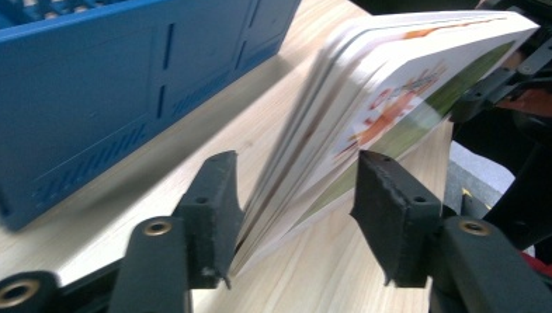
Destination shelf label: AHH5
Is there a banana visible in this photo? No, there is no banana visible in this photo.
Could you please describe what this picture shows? The picture shows a thick-paged book with an illustrated cover standing at a tilt between dark gripper jaws, with a blue plastic container nearby on a light wood-grain surface.
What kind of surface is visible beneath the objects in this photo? The surface is a light-coloured tabletop with a wood-grain appearance.
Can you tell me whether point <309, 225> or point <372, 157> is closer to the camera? point <372, 157>
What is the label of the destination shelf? AHH5
